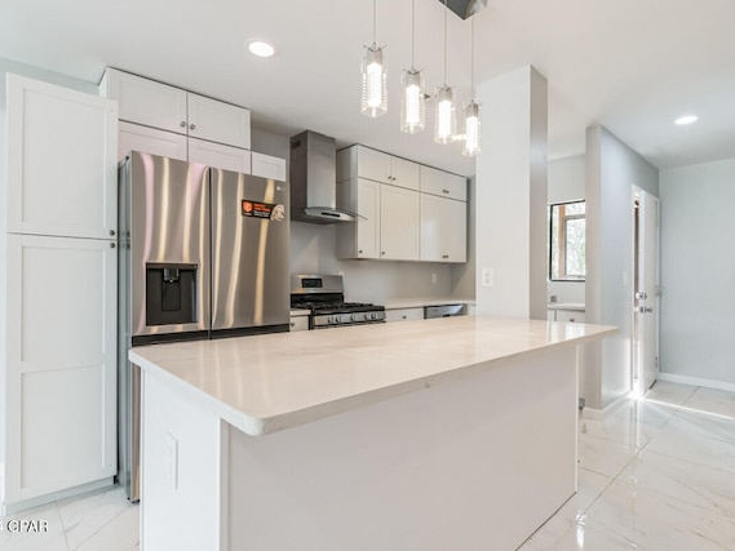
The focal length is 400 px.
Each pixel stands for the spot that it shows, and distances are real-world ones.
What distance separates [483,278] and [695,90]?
191 centimetres

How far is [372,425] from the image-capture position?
1146 mm

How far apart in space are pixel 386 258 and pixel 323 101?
172cm

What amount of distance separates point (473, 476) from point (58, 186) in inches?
96.4

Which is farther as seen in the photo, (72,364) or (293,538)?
(72,364)

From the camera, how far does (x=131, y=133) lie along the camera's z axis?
245cm

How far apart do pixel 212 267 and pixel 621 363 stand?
365cm

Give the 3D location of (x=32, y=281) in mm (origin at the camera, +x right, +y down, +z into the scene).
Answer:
(-1705, 34, 2046)

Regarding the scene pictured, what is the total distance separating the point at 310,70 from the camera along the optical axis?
244cm

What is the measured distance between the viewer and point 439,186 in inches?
186

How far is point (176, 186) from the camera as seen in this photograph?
2.23 meters

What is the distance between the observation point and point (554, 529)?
185 centimetres

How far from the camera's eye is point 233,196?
245cm

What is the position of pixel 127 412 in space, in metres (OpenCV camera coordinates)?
(-1.31, 0.75, 2.20)

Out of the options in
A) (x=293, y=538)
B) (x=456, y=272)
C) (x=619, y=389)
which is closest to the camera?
(x=293, y=538)

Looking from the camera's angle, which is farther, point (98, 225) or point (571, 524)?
point (98, 225)

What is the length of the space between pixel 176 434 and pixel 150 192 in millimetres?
1549

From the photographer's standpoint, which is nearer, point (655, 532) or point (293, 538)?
point (293, 538)

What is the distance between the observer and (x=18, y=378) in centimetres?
199

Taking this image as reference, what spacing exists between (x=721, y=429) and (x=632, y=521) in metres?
1.93

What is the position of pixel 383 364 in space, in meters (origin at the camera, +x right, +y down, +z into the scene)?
(0.04, 0.24, 1.08)

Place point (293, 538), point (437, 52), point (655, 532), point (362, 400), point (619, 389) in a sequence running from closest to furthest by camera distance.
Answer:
point (362, 400), point (293, 538), point (655, 532), point (437, 52), point (619, 389)

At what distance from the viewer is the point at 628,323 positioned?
3.77m
